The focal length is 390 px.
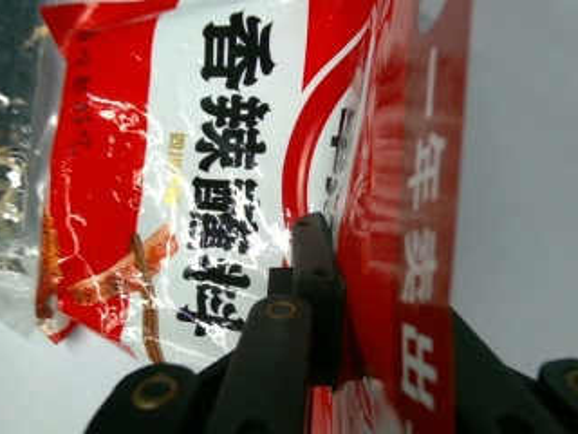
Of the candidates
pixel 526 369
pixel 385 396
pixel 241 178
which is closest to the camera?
pixel 385 396

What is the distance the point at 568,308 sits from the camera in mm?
106

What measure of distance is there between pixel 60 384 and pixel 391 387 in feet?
0.54

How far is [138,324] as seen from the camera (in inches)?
5.51

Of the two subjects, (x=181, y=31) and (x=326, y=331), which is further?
(x=181, y=31)

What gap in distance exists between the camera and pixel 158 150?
14.7 centimetres

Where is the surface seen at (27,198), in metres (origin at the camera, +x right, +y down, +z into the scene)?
(-0.114, -0.008, 0.172)

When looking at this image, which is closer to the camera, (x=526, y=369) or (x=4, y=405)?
(x=526, y=369)

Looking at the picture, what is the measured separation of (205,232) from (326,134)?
0.180 feet

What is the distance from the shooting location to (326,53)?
11.6 centimetres

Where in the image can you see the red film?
[401,272]

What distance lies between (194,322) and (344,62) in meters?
0.10

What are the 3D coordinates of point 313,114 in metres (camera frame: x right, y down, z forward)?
(0.008, -0.032, 0.123)

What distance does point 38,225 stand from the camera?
171 mm

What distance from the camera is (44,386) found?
0.17m

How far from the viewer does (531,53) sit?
4.56 inches

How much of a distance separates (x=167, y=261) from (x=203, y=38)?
8.2 cm

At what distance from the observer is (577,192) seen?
0.11 meters
